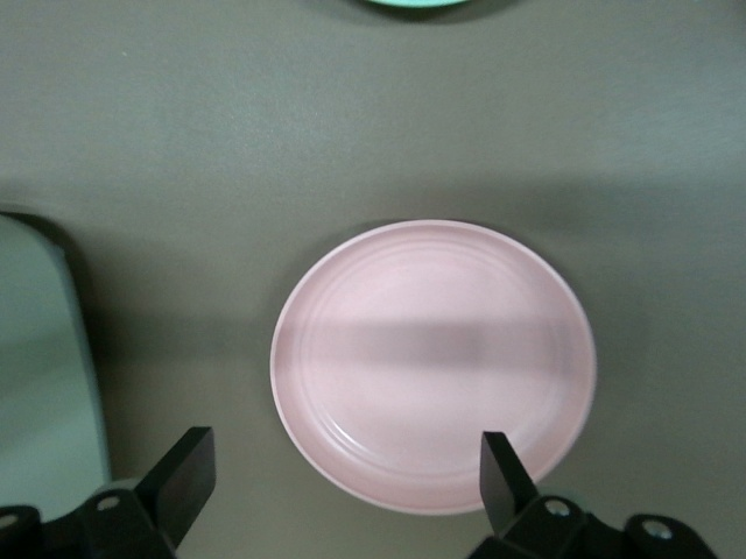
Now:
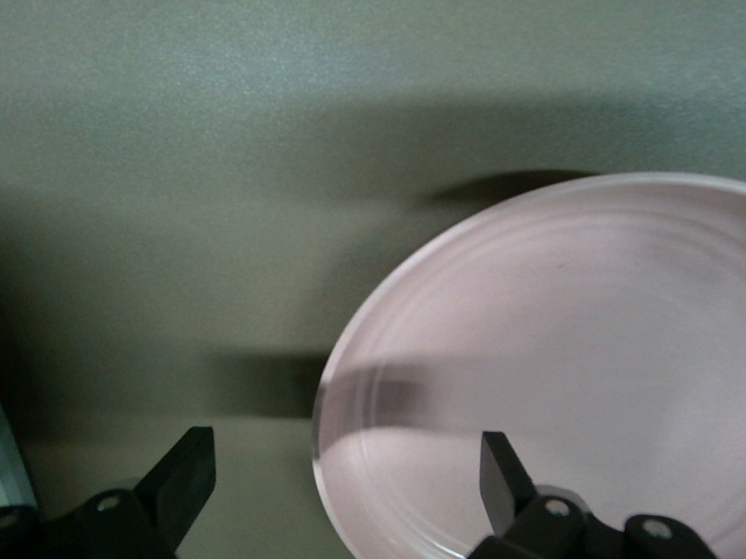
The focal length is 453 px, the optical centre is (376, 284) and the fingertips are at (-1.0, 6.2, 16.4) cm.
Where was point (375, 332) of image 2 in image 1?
[307, 308]
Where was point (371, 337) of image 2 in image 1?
[304, 310]
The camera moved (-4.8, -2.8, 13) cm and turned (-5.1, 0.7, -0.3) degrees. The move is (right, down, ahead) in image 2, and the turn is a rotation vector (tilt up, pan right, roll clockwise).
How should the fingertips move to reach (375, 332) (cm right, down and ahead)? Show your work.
In image 1: (307, 308)
Lens distortion: small
With the camera's turn undone = (307, 308) rotated by (5.1, -0.7, 0.3) degrees = (301, 267)
Shift in x = 301 - 375 = -74 px
Pixels from centre = 301 - 376 = -75 px
Depth = (focal length * move right - pixels from centre * move ahead) / shift = (453 * (-4.8) - (-75) * 13) / (-74) = (-2174.4 - (-975)) / (-74) = -1199.4 / (-74) = 16.2 cm
Right of the camera = (x - centre x) * depth / focal length = (375 - 376) * 16.2 / 453 = 0.0 cm
Down from the camera = (y - centre y) * depth / focal length = (332 - 284) * 16.2 / 453 = 1.7 cm
Offset = (right, down, depth) - fingertips = (0.0, 1.7, 16.2) - (-1.0, 6.2, 16.4) = (1.0, -4.5, -0.2) cm
Between the fingers? no
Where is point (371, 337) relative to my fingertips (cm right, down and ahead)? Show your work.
In image 1: (304, 310)
Lens distortion: small
With the camera's turn undone = (304, 310) rotated by (5.1, -0.7, 0.3) degrees = (298, 269)
Shift in x = 298 - 371 = -73 px
Pixels from centre = 298 - 376 = -78 px
Depth = (focal length * move right - pixels from centre * move ahead) / shift = (453 * (-4.8) - (-78) * 13) / (-73) = (-2174.4 - (-1014)) / (-73) = -1160.4 / (-73) = 15.9 cm
Right of the camera = (x - centre x) * depth / focal length = (371 - 376) * 15.9 / 453 = -0.2 cm
Down from the camera = (y - centre y) * depth / focal length = (337 - 284) * 15.9 / 453 = 1.9 cm
Offset = (right, down, depth) - fingertips = (-0.2, 1.9, 15.9) - (-1.0, 6.2, 16.4) = (0.8, -4.3, -0.5) cm
Between the fingers? no
